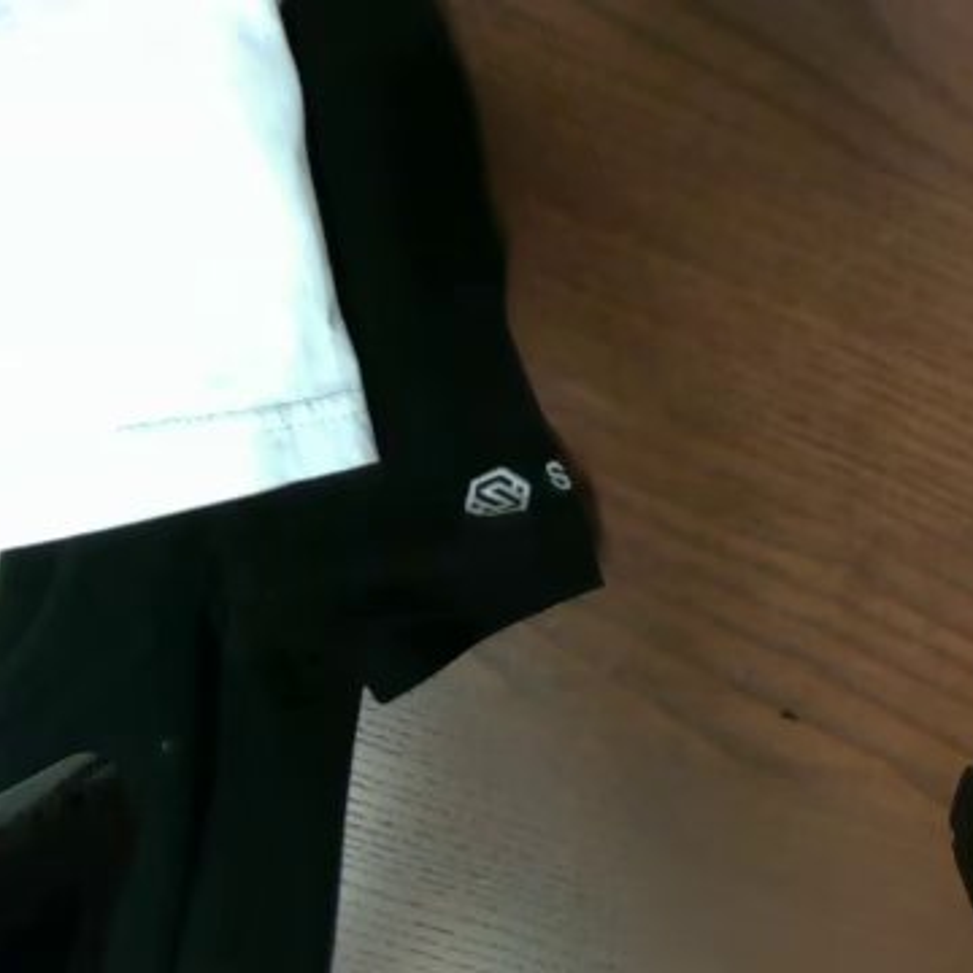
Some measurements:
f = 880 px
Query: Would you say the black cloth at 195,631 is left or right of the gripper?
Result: left
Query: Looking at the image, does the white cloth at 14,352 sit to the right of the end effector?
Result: no
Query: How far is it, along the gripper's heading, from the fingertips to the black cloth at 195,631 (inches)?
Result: 5.0 inches
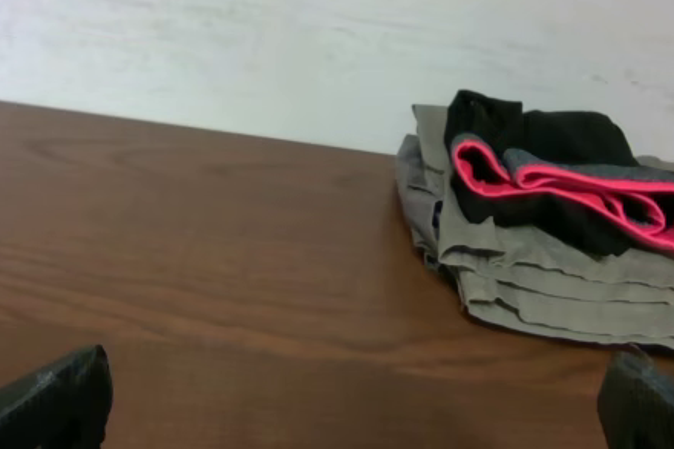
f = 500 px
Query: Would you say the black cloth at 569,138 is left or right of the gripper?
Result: right
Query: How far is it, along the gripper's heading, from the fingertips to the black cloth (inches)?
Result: 14.4 inches
